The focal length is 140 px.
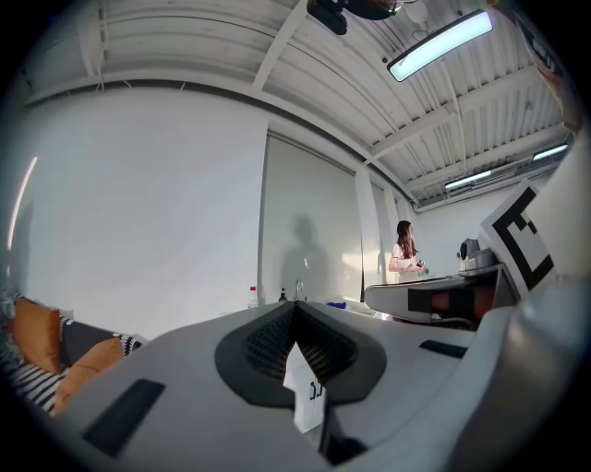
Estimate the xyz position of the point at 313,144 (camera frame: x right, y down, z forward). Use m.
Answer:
(0.243, -1.285, 1.740)

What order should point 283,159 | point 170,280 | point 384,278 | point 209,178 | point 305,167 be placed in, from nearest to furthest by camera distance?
point 170,280 < point 209,178 < point 283,159 < point 305,167 < point 384,278

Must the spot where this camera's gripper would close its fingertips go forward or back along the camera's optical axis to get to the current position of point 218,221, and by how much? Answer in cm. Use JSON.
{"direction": "forward", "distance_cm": 76.2}

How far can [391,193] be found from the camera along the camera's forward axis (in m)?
2.789

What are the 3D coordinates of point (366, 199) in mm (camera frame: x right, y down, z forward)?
(1178, -610, 2166)

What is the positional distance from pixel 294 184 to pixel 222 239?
1005 mm

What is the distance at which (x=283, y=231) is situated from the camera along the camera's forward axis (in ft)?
4.383

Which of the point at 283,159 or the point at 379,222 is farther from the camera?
the point at 379,222

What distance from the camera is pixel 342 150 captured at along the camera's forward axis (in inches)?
76.20

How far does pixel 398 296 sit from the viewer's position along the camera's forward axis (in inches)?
3.92

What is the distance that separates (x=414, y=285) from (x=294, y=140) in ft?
6.684

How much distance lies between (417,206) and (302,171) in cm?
481.6

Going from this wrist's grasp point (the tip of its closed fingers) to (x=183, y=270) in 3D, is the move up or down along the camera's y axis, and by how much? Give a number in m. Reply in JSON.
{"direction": "down", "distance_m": 0.162}

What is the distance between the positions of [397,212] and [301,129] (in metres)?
3.399

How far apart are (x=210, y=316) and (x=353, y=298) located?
1760 mm

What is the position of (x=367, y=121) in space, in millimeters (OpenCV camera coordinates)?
(1091, -1746, 1624)

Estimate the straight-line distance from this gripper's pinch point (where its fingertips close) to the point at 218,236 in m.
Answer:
0.916

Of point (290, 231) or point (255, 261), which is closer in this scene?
point (255, 261)

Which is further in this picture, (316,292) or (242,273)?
(316,292)

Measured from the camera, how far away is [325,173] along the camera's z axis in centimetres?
187.3

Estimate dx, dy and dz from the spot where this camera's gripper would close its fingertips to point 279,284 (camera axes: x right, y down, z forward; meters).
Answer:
(-0.161, 0.392, 1.111)

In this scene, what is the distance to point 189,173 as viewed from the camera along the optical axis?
2.638ft

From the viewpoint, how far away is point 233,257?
0.885 metres

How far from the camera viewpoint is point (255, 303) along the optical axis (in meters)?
0.785

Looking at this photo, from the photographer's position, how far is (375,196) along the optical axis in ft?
8.502

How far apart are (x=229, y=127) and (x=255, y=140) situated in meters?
0.272

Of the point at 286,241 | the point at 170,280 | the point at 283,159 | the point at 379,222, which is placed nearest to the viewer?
the point at 170,280
